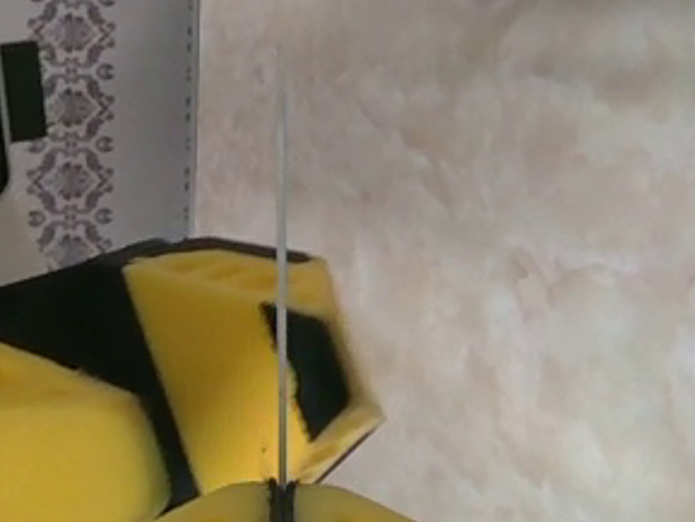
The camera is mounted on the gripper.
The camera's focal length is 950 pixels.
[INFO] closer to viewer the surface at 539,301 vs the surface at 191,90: surface at 539,301
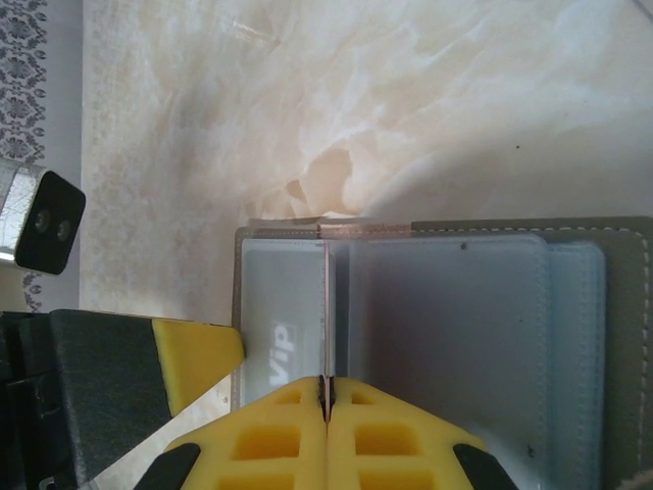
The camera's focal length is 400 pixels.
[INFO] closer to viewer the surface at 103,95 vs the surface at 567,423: surface at 567,423
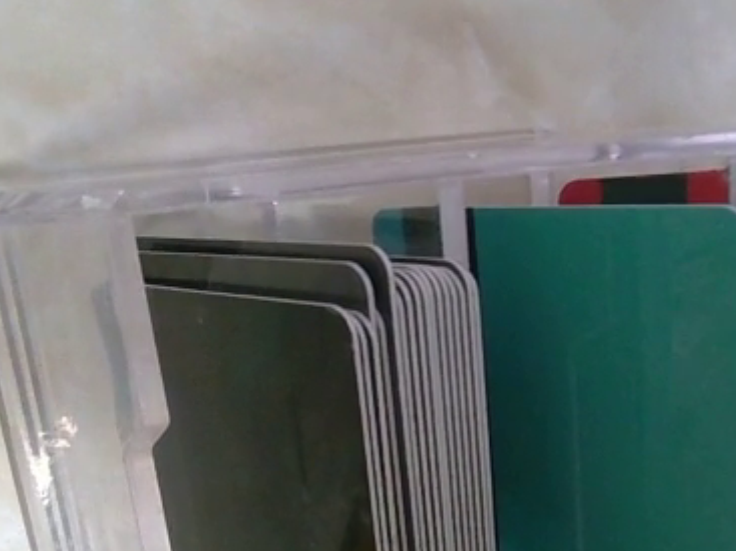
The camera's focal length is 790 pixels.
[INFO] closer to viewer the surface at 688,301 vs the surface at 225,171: surface at 688,301
